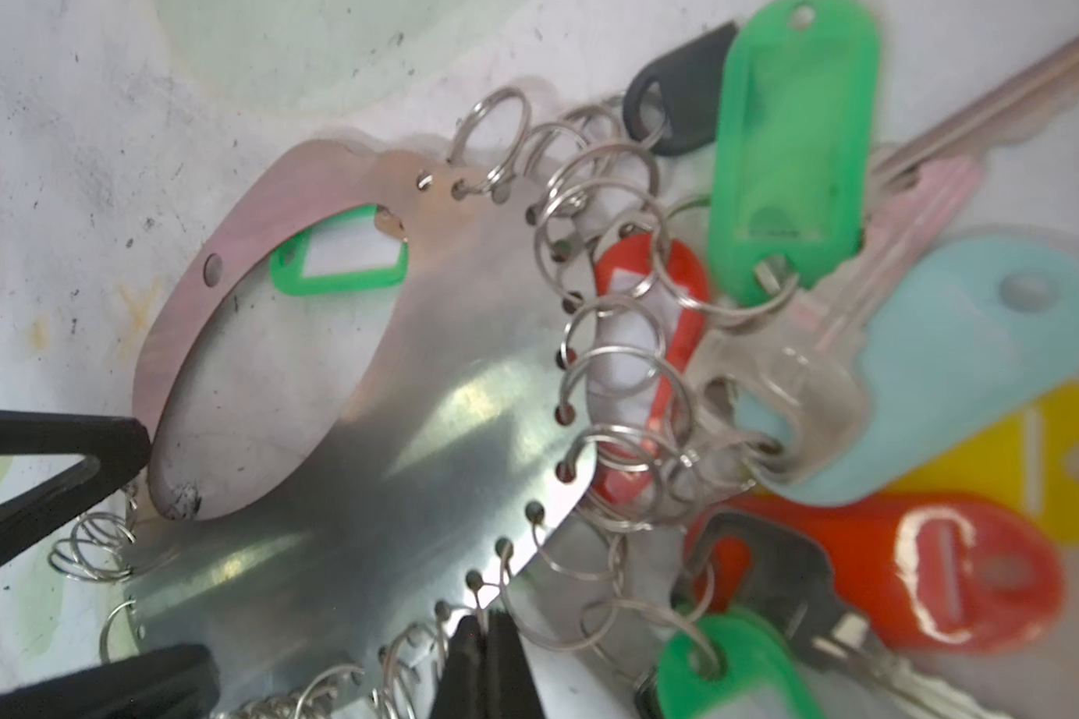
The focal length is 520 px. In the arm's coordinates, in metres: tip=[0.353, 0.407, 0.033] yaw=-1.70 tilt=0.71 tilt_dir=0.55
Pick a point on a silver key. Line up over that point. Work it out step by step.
Silver key: pixel (788, 583)
Where the gripper would land: (517, 607)
Gap right in the image: about 0.050 m
Gap up in the image: about 0.013 m
Image right, in the arm's axes = (cos(yaw), sin(yaw)) = (cos(-1.70), sin(-1.70)) = (-0.129, -0.992)
Image up, in the arm's axes = (-sin(yaw), cos(yaw)) = (0.992, -0.129)
Move = gap right * image right + gap up * image up = 0.050 * (-0.129, -0.992) + 0.013 * (0.992, -0.129) = (0.006, -0.051) m
Goal = tip + move = (0.353, 0.407) + (0.006, -0.051) = (0.359, 0.356) m
Distance to move = sqrt(0.006^2 + (-0.051)^2) = 0.051 m
Already lined up (within 0.02 m)? 0.051 >= 0.02, so no
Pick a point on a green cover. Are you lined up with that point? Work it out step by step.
Green cover: pixel (803, 57)
Where the gripper would land: (517, 607)
Gap right in the image: about 0.055 m
Gap up in the image: about 0.095 m
Image right, in the arm's axes = (cos(yaw), sin(yaw)) = (cos(-1.70), sin(-1.70)) = (-0.129, -0.992)
Image up, in the arm's axes = (-sin(yaw), cos(yaw)) = (0.992, -0.129)
Move = gap right * image right + gap up * image up = 0.055 * (-0.129, -0.992) + 0.095 * (0.992, -0.129) = (0.087, -0.067) m
Goal = tip + move = (0.353, 0.407) + (0.087, -0.067) = (0.440, 0.340) m
Distance to move = sqrt(0.087^2 + (-0.067)^2) = 0.110 m
Lined up (within 0.02 m)? 0.110 >= 0.02, so no
